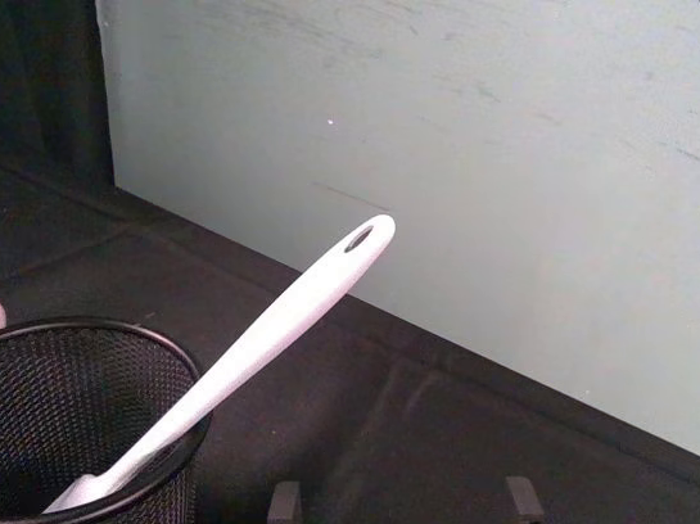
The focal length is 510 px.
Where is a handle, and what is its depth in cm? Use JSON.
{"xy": [326, 281], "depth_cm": 15.3}
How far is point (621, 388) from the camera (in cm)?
70.6
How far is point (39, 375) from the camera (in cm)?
19.1
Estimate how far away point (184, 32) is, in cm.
73.0
